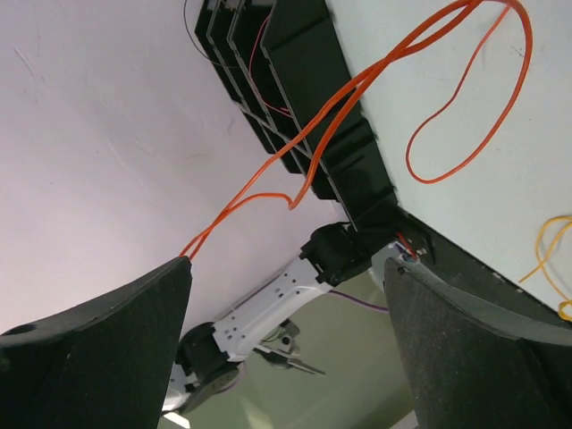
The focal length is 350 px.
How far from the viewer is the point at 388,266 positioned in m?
0.144

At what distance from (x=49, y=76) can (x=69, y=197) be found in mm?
215

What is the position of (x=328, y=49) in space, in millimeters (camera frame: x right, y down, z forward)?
(39, -171, 357)

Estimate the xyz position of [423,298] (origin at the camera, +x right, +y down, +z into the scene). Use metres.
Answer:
(0.040, 0.024, 0.105)

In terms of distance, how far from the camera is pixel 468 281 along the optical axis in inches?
17.96

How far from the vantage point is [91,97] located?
0.595 meters

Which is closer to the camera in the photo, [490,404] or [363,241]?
[490,404]

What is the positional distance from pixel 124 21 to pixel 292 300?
52.5 cm

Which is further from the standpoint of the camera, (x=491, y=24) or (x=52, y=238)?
(x=52, y=238)

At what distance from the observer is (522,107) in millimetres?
216

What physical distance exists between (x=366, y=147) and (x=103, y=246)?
0.587m

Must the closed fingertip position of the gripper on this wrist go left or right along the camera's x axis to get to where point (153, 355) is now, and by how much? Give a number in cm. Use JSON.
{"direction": "left", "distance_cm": 4.1}

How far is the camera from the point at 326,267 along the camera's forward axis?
1.721 feet

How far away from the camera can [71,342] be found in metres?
0.068

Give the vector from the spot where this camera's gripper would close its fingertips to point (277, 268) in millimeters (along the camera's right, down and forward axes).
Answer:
(-33, 124, 802)

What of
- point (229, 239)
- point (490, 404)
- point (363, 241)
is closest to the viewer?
point (490, 404)

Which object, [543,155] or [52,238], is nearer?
[543,155]

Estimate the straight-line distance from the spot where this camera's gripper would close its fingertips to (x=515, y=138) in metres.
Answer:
0.192

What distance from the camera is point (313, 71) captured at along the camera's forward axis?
35.9 cm

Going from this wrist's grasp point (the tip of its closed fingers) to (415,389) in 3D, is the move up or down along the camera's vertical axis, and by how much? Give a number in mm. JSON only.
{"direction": "down", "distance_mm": 39}

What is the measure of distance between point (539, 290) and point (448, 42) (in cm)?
24.6

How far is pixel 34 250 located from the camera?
0.673 m

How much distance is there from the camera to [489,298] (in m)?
0.429

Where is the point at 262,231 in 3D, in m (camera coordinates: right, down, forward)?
(-0.069, 0.036, 0.872)

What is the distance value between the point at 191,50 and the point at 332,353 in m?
1.436

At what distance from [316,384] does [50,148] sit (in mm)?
1556

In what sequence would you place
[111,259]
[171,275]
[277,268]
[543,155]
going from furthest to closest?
[277,268] → [111,259] → [543,155] → [171,275]
